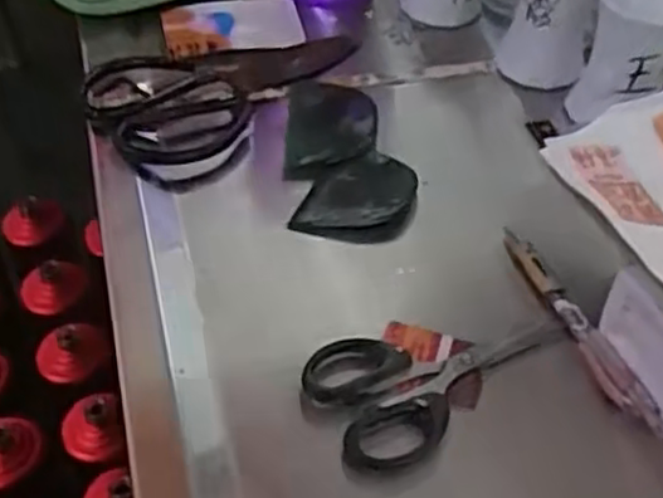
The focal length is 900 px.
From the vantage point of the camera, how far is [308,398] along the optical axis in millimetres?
416

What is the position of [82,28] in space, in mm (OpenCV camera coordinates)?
(-170, -151, 609)

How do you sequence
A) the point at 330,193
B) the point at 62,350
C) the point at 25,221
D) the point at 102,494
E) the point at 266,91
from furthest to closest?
the point at 25,221 → the point at 62,350 → the point at 102,494 → the point at 266,91 → the point at 330,193

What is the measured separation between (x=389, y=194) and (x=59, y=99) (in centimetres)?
118.1

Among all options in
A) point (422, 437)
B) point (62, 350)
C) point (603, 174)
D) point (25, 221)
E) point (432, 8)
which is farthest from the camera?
point (25, 221)

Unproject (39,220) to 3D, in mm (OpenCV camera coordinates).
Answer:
(-358, -35, 1091)

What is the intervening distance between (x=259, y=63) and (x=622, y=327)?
0.299m

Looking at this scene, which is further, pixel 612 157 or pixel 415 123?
pixel 415 123

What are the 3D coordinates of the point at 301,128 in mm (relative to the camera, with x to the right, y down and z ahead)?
(-19, -75, 562)

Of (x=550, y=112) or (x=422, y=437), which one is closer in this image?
(x=422, y=437)

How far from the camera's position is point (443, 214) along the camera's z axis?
0.588 meters

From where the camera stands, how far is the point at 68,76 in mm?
1491

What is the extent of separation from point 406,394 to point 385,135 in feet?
0.762

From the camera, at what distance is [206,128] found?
1.803ft

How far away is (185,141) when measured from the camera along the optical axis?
1.780 feet

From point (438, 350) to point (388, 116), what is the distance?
0.215 m

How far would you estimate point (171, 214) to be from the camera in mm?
512

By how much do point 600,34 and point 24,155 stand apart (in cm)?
92.9

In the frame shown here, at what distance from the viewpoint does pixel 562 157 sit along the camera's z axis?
45.4cm

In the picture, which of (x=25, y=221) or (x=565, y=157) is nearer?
(x=565, y=157)

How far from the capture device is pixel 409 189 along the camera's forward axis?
51.7cm

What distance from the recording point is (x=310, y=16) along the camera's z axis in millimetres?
655

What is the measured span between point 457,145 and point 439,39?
9.8 cm
